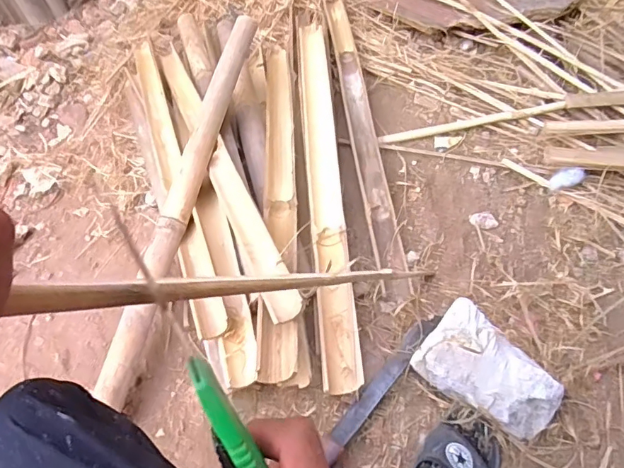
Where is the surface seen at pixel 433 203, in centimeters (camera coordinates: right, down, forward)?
(25.9, -6.6, 102.5)

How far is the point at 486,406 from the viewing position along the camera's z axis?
2.252 feet

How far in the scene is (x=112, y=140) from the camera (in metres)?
1.196

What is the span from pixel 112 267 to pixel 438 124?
2.665 feet

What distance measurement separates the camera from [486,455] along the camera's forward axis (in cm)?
69.4

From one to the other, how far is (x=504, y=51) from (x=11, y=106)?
137.0 cm

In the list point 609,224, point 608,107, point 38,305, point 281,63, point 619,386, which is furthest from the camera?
point 281,63

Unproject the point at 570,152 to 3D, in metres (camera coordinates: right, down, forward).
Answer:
(0.525, -0.166, 0.976)

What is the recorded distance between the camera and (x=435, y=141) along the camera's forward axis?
1.122 meters

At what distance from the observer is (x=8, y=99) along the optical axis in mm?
1373

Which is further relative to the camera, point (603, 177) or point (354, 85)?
point (354, 85)

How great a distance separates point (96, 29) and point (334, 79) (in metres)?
0.838

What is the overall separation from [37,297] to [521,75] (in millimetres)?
1312

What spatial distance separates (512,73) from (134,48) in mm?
1030

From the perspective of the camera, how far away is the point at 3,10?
4.942ft

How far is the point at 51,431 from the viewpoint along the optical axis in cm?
45.3

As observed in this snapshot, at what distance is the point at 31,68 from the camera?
1.418m

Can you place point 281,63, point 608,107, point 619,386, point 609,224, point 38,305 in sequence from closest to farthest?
point 38,305, point 619,386, point 609,224, point 608,107, point 281,63

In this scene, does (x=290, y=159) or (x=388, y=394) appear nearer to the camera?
(x=388, y=394)

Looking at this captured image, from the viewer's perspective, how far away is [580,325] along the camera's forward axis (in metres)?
0.804

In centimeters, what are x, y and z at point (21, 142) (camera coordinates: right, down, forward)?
(-76.7, -24.2, 127.0)

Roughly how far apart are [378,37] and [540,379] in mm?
991

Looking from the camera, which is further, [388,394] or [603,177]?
[603,177]
